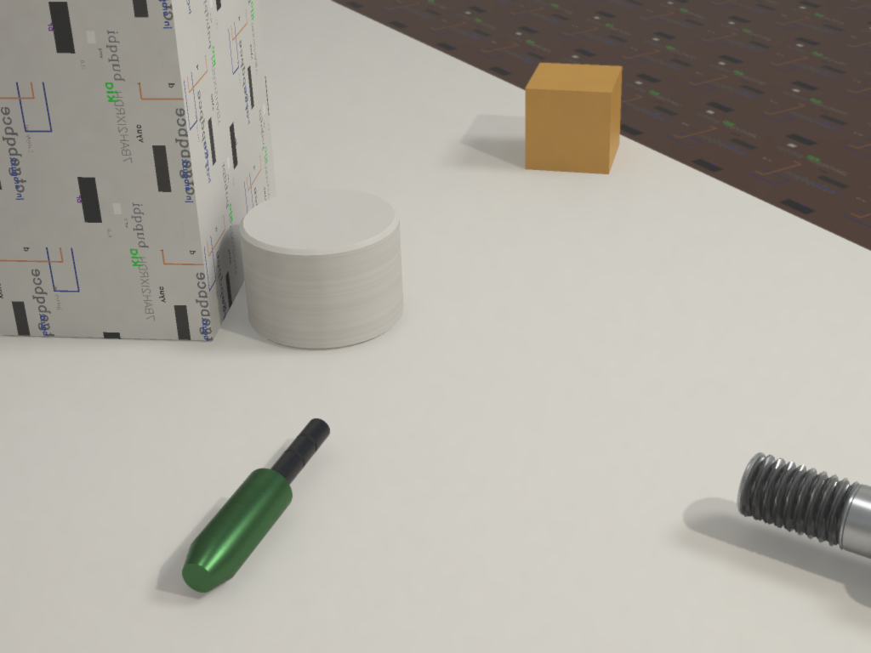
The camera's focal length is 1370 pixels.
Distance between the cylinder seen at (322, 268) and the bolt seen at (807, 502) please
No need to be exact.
16 cm
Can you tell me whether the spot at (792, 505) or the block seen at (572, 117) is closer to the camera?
the spot at (792, 505)
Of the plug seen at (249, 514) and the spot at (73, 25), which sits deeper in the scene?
the spot at (73, 25)
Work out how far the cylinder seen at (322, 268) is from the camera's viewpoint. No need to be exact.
40 cm
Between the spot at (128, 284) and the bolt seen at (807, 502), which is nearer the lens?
the bolt seen at (807, 502)
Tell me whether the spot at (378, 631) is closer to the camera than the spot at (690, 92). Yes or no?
yes
